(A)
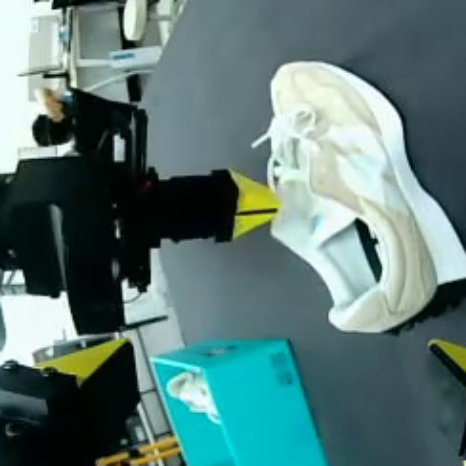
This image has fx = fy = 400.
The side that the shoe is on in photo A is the right.
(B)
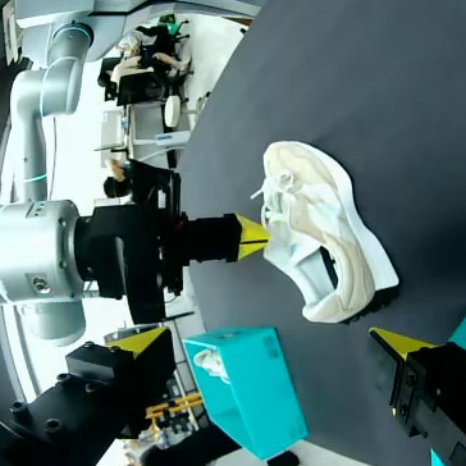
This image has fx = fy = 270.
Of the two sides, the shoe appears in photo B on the right.
